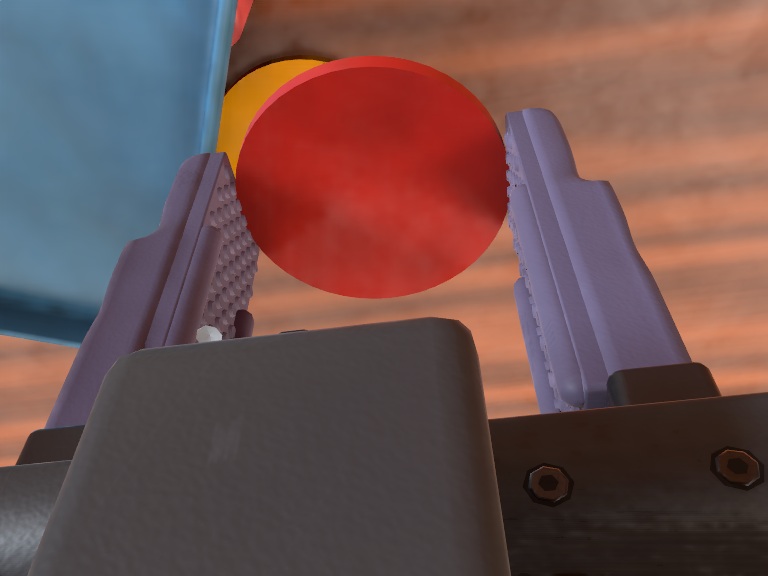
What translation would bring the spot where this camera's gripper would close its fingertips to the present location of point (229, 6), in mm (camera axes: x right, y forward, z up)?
(-53, 93, 78)

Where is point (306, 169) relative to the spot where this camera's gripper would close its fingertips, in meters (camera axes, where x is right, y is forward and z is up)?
(-0.014, -0.009, 0.002)

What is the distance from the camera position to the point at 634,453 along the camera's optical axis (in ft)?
0.23

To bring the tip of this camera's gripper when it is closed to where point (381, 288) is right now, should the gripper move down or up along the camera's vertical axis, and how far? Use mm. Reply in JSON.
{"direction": "down", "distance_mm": 23}

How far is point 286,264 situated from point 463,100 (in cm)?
5.7

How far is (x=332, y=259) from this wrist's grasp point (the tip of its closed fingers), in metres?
0.02

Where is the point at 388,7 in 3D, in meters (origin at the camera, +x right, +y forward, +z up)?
(0.002, 0.319, 0.129)

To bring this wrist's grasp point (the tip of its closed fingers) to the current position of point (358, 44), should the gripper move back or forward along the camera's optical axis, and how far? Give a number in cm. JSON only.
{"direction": "forward", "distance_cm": 17.4}

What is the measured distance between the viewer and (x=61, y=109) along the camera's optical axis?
0.30 m

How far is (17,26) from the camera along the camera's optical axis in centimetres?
27.3

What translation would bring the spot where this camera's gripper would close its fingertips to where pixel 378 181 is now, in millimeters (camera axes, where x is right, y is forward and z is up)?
(1, -7, 0)

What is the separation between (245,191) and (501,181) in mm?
56

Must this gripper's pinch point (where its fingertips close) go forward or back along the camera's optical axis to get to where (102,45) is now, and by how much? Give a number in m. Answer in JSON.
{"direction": "forward", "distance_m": 0.122}

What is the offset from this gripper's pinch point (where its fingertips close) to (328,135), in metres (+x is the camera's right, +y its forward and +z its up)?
(-0.009, -0.014, 0.008)

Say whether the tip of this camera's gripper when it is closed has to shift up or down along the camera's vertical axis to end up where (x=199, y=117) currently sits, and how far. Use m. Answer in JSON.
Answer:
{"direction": "up", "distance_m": 0.050}

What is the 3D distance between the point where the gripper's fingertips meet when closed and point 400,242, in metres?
0.01

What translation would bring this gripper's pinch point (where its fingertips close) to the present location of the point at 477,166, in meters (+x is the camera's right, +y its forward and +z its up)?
(0.022, -0.009, 0.003)

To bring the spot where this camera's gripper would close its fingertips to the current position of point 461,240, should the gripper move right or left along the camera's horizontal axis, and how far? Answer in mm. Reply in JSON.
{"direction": "right", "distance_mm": 20}

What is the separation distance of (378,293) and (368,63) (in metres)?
0.06

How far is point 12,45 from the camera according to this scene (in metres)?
0.28
